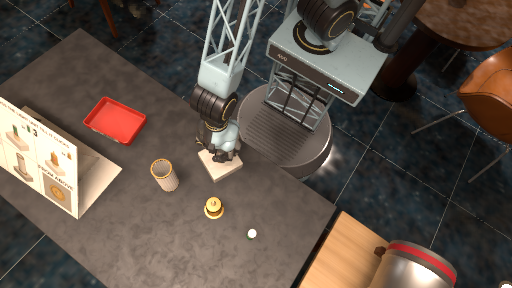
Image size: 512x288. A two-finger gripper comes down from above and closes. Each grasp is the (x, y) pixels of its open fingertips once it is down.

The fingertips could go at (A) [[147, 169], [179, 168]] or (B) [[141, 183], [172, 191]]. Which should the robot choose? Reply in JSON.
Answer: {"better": "A", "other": "misses"}

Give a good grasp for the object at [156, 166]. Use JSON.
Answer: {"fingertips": [[151, 179], [175, 165]]}

